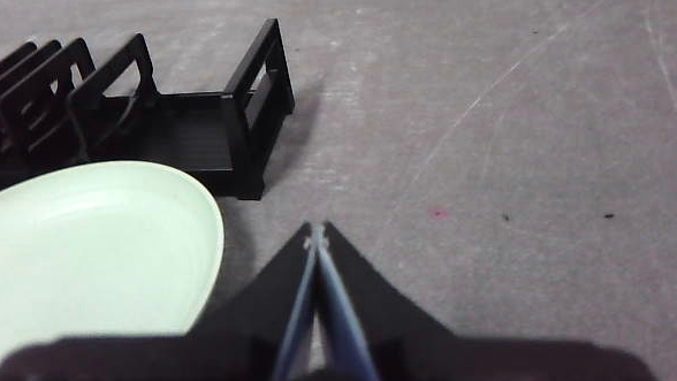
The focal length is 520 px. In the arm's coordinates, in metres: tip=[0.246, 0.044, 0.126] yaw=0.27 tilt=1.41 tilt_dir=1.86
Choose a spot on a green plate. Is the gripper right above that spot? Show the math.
Green plate: at (68, 263)
Going straight down, the gripper lands: below the picture
Gap right in the picture ~ -0.165 m
Gap up in the picture ~ 0.131 m
Picture right, in the arm's axes = (cos(yaw), sin(yaw)) = (cos(0.27), sin(0.27)) = (0.964, 0.267)
Picture up, in the arm's axes = (-sin(yaw), cos(yaw)) = (-0.267, 0.964)
Move = gap right * picture right + gap up * picture up = -0.165 * (0.964, 0.267) + 0.131 * (-0.267, 0.964) = (-0.194, 0.082) m
Target = tip + move = (0.246, 0.044) + (-0.194, 0.082) = (0.052, 0.126) m
Length of the move = sqrt((-0.194)**2 + 0.082**2) = 0.211 m
Lined up (within 0.02 m)? 0.211 >= 0.02, so no
